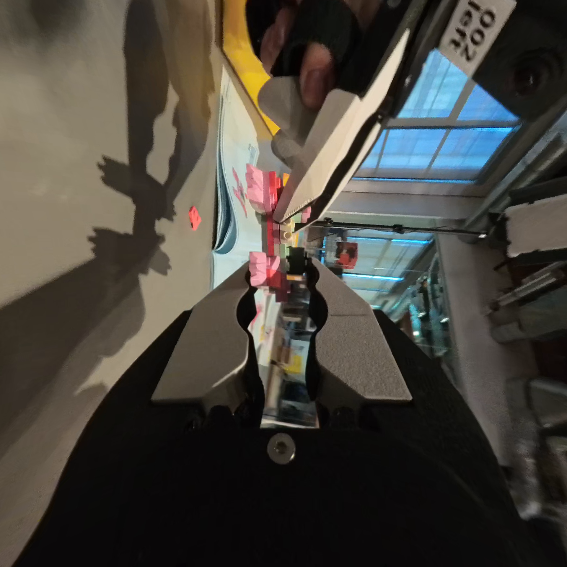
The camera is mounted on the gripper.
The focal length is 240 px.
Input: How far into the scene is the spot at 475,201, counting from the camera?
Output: Approximately 3.37 meters.
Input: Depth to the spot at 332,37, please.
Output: Approximately 0.11 meters.
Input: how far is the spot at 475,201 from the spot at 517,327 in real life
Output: Approximately 1.92 meters.
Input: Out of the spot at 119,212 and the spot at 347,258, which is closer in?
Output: The spot at 119,212.
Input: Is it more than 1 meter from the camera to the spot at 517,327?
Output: Yes.
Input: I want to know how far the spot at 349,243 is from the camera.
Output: Approximately 4.36 meters.
